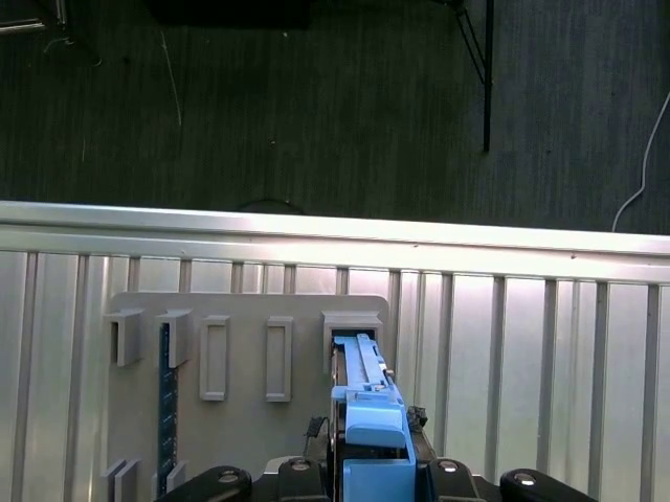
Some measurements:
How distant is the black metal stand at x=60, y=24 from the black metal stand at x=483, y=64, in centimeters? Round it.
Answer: 102
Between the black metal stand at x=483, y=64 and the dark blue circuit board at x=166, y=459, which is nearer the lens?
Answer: dark blue circuit board
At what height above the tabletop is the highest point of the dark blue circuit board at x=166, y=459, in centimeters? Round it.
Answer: 3
